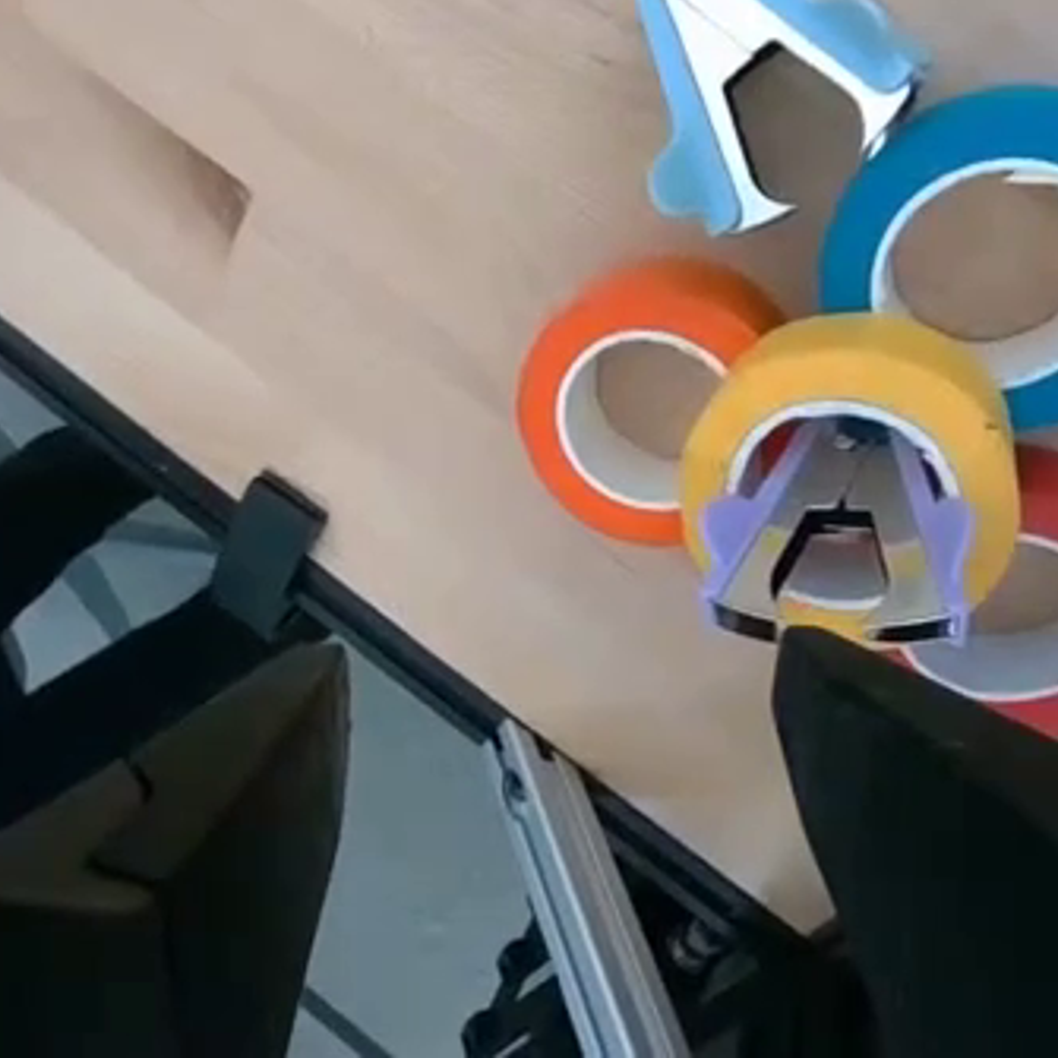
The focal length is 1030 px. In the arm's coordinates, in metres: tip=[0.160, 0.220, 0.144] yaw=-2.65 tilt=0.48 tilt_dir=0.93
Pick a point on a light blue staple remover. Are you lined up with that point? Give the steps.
Light blue staple remover: at (743, 80)
Going straight down, the gripper lands at: (766, 322)
Error right in the picture ≈ -0.019 m
Error up in the picture ≈ 0.035 m
Picture right, in the arm's axes = (cos(yaw), sin(yaw)) = (cos(-2.65), sin(-2.65)) = (-0.882, -0.472)
Picture up, in the arm's axes = (-sin(yaw), cos(yaw)) = (0.472, -0.882)
Move = error right * picture right + error up * picture up = -0.019 * (-0.882, -0.472) + 0.035 * (0.472, -0.882) = (0.033, -0.022) m
Target = tip + move = (0.160, 0.220) + (0.033, -0.022) = (0.193, 0.198) m
Distance to move = sqrt(0.033^2 + (-0.022)^2) = 0.040 m
Lined up (within 0.02 m)? 0.040 >= 0.02, so no
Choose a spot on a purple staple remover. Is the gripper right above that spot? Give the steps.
Purple staple remover: at (832, 538)
Going straight down, the gripper lands at: (766, 322)
Error right in the picture ≈ 0.020 m
Error up in the picture ≈ -0.035 m
Picture right, in the arm's axes = (cos(yaw), sin(yaw)) = (cos(-2.65), sin(-2.65)) = (-0.882, -0.472)
Picture up, in the arm's axes = (-sin(yaw), cos(yaw)) = (0.472, -0.882)
Move = error right * picture right + error up * picture up = 0.020 * (-0.882, -0.472) + (-0.035) * (0.472, -0.882) = (-0.034, 0.021) m
Target = tip + move = (0.160, 0.220) + (-0.034, 0.021) = (0.126, 0.241) m
Distance to move = sqrt((-0.034)^2 + 0.021^2) = 0.040 m
Lined up (within 0.02 m)? 0.040 >= 0.02, so no
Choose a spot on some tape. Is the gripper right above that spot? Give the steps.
Tape: at (857, 424)
Going straight down, the gripper lands at: (766, 322)
Error right in the picture ≈ 0.019 m
Error up in the picture ≈ -0.015 m
Picture right, in the arm's axes = (cos(yaw), sin(yaw)) = (cos(-2.65), sin(-2.65)) = (-0.882, -0.472)
Picture up, in the arm's axes = (-sin(yaw), cos(yaw)) = (0.472, -0.882)
Move = error right * picture right + error up * picture up = 0.019 * (-0.882, -0.472) + (-0.015) * (0.472, -0.882) = (-0.024, 0.004) m
Target = tip + move = (0.160, 0.220) + (-0.024, 0.004) = (0.136, 0.224) m
Distance to move = sqrt((-0.024)^2 + 0.004^2) = 0.024 m
Lined up (within 0.02 m)? 0.024 >= 0.02, so no
